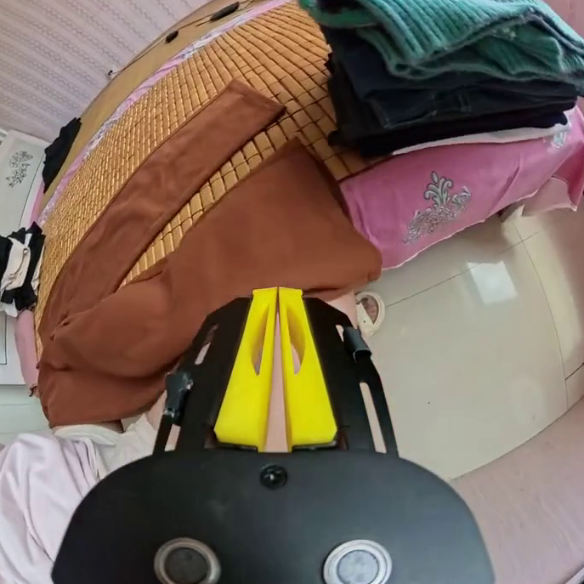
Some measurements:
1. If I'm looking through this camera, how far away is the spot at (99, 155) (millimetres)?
703 mm.
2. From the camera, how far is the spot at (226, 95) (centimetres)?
Looks like 43.4 cm.
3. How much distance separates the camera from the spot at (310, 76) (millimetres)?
It's 364 mm away.
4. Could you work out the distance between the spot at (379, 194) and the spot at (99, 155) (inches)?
Approximately 43.9 in.
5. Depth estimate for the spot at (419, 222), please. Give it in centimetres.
That's 32.7 cm.
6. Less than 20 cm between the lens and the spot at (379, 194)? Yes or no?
no
